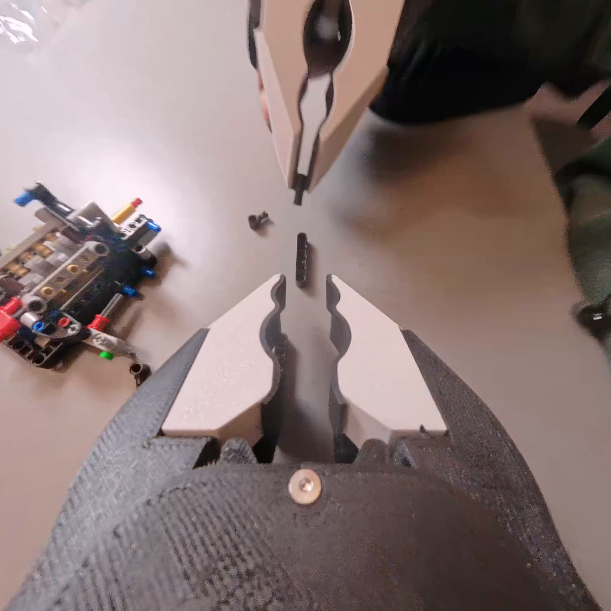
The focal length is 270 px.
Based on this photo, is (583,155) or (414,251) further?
(583,155)

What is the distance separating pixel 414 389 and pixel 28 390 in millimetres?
205

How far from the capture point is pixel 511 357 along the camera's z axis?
0.164 meters

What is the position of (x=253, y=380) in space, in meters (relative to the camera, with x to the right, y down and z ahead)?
(-0.014, 0.021, 0.076)

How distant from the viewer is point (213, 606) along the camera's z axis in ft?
0.125

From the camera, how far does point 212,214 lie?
0.202 m

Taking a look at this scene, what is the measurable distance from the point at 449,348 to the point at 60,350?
0.230m

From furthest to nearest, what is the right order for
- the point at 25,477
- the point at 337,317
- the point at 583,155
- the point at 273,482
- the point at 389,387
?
the point at 583,155, the point at 25,477, the point at 337,317, the point at 389,387, the point at 273,482

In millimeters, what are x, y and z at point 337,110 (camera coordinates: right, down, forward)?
(15, -92, 125)

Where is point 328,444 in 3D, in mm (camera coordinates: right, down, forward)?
(13, 75, 146)

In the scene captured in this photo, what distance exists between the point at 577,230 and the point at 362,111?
188mm

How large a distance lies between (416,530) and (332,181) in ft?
0.723

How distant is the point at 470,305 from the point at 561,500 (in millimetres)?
109

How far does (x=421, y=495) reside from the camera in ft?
0.161

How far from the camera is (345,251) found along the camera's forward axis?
0.192m

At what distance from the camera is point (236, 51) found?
0.926 feet

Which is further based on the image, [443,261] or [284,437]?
[443,261]

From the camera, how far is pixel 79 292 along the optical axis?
0.514ft

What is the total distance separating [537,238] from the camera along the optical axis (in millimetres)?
198

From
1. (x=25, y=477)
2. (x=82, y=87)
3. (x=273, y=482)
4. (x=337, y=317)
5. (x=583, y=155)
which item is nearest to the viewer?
(x=273, y=482)

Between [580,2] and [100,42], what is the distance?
442 millimetres

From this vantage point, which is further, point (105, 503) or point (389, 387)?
point (389, 387)

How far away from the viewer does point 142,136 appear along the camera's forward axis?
0.762 feet
